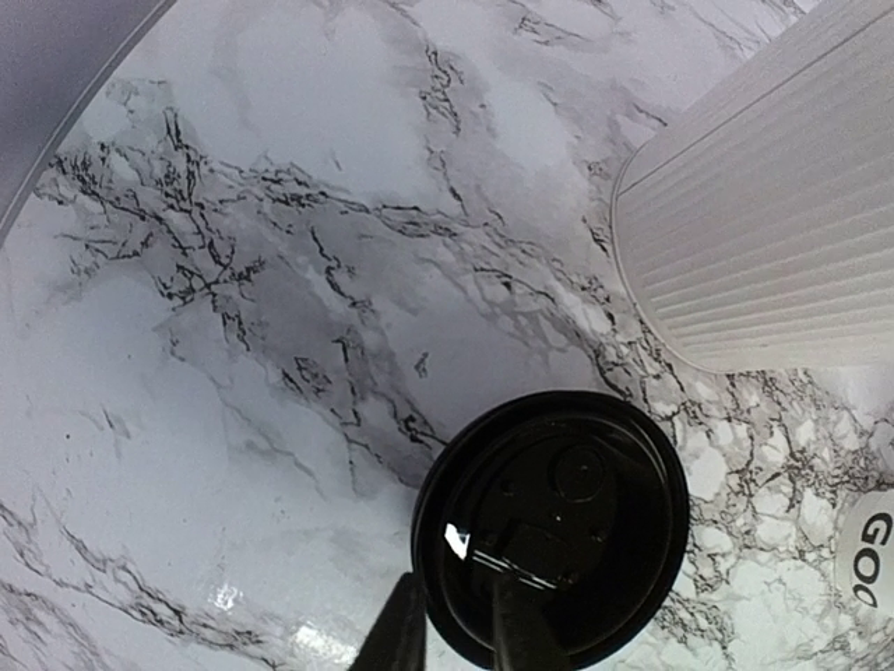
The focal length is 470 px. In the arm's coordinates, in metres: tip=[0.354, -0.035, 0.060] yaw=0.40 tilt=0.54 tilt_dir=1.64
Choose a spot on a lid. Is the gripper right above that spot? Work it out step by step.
Lid: pixel (556, 495)
Where the gripper would land: (439, 546)
Gap right in the image ≈ 0.038 m
Gap up in the image ≈ 0.010 m
Image right, in the arm's axes = (cos(yaw), sin(yaw)) = (cos(0.40), sin(0.40)) = (0.921, 0.389)
Image up, in the arm's axes = (-sin(yaw), cos(yaw)) = (-0.389, 0.921)
Move = gap right * image right + gap up * image up = 0.038 * (0.921, 0.389) + 0.010 * (-0.389, 0.921) = (0.031, 0.024) m
New position = tip + move = (0.354, -0.035) + (0.031, 0.024) = (0.385, -0.011) m
Distance to move = sqrt(0.031^2 + 0.024^2) = 0.039 m
Lined up (within 0.02 m)? 0.039 >= 0.02, so no
